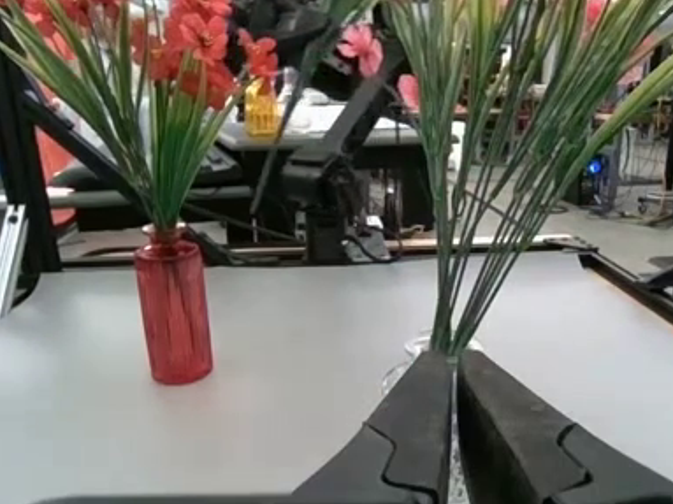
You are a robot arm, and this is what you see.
**Question:** How far does the camera sit from the spot at pixel (x=334, y=306)?
**Answer:** Approximately 25.4 inches.

**Question:** Depth to the spot at pixel (x=424, y=32), please.
**Answer:** Approximately 12.9 inches.

**Question:** Tell me the distance from the viewpoint to the spot at pixel (x=663, y=160).
**Answer:** Approximately 187.4 inches.

**Question:** Range to the spot at pixel (x=296, y=422)?
**Answer:** Approximately 16.7 inches.

**Question:** What's the camera's distance to the spot at pixel (x=139, y=373)?
**Answer:** Approximately 20.1 inches.

**Question:** What depth would a depth sensor at the camera report for the spot at pixel (x=659, y=143)?
**Answer:** Approximately 186.7 inches.

**Question:** how far away is the spot at pixel (x=556, y=462) from the camera in this shot
**Answer:** Approximately 2.4 inches.

